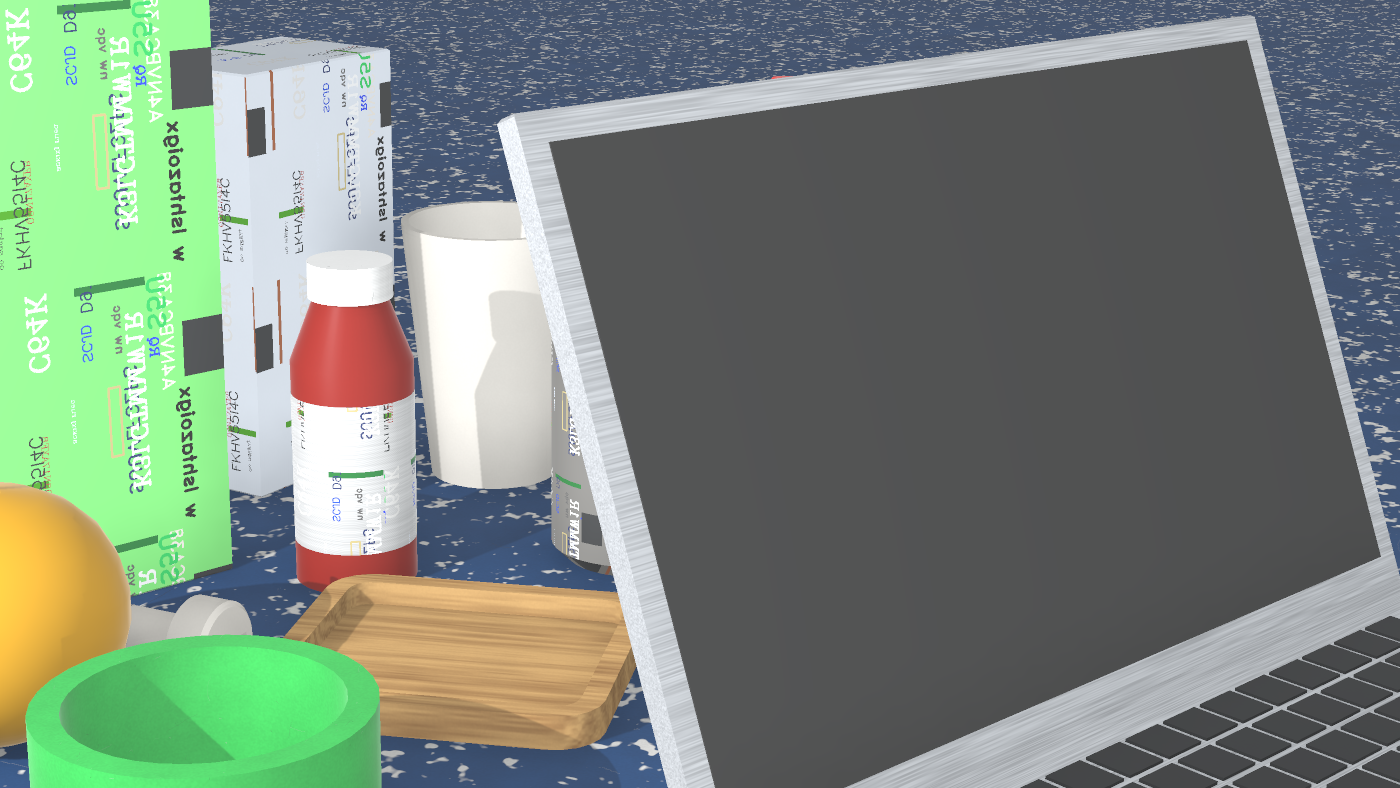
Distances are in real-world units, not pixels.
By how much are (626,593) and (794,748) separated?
0.219ft

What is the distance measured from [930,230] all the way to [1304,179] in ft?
3.135

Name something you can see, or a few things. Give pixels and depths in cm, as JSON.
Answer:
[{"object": "bottle", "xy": [352, 425], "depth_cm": 81.1}, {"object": "cup", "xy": [480, 344], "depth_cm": 91.8}]

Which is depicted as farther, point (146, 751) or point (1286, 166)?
point (1286, 166)

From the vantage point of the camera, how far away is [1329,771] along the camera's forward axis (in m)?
0.677

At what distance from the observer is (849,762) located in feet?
2.120

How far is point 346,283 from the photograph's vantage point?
0.803m

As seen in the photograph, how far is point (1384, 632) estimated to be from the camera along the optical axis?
0.780 m

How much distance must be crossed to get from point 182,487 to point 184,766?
0.253m

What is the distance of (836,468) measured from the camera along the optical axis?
662 millimetres

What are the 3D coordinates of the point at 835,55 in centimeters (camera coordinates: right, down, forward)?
(12.2, -30.6, 210.0)

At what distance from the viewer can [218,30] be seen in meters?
2.176

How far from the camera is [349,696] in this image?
0.630 metres

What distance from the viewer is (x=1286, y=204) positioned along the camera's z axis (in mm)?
826

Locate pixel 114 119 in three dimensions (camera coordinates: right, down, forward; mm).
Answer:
(-195, -92, 776)

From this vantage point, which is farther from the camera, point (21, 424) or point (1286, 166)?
point (1286, 166)

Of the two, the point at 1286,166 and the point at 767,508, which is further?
the point at 1286,166

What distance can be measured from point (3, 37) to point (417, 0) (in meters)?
1.699
